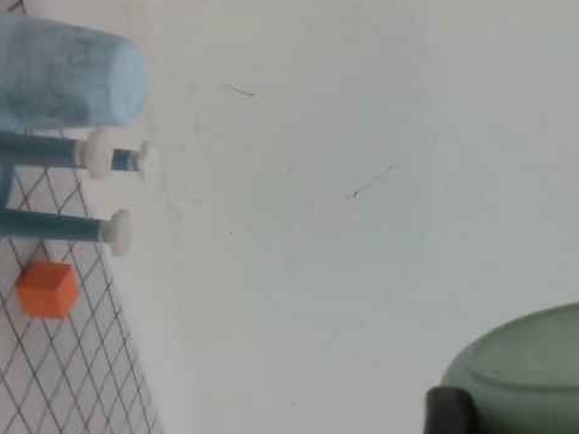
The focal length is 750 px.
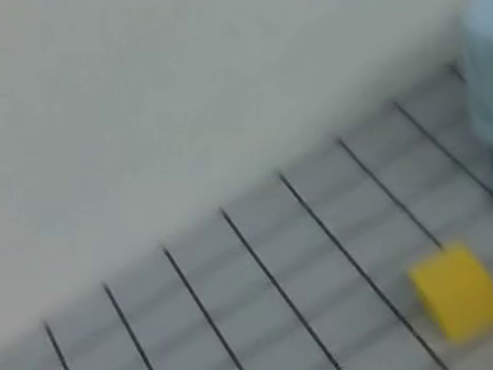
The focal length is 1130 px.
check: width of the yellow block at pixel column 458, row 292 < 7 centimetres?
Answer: Yes
